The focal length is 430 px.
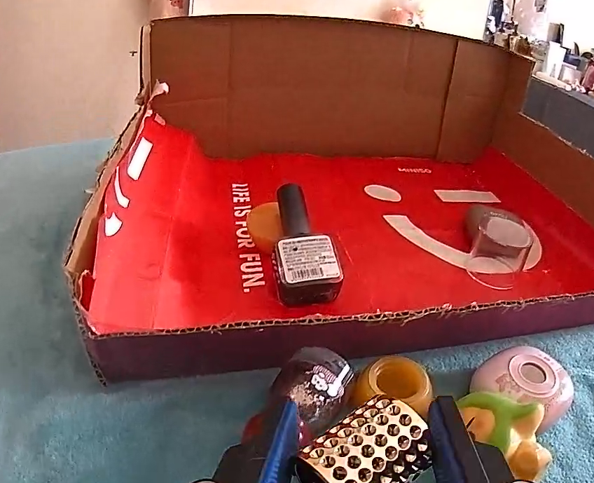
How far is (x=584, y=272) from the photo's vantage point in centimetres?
27.6

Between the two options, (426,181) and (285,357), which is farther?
(426,181)

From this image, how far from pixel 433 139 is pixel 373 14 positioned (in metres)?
1.106

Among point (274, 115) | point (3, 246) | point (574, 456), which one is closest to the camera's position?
point (574, 456)

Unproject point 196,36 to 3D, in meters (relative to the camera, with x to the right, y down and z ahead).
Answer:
(-0.090, -0.176, 0.335)

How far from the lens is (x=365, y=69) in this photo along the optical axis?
1.226ft

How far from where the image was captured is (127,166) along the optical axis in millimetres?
269

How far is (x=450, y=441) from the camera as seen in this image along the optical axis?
0.087 m

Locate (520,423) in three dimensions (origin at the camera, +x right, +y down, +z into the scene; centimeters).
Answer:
(8.0, 6.5, 13.1)

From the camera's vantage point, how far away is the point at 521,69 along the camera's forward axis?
1.213 ft

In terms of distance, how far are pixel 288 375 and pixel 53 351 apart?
0.127 meters

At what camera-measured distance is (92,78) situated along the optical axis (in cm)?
122.5

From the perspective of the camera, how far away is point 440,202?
1.186 feet

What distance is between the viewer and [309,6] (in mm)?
1251

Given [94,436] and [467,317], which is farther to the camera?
[467,317]

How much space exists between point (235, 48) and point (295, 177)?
128 mm

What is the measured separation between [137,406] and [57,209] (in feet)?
0.721

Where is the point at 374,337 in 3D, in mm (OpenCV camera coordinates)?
(34, 42, 185)

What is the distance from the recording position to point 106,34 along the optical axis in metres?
1.160

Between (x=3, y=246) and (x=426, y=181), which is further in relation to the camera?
(x=426, y=181)

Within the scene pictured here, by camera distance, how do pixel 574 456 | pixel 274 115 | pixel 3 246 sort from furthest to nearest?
pixel 274 115 > pixel 3 246 > pixel 574 456

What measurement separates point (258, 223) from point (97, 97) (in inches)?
50.15

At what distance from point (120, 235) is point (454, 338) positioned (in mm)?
188
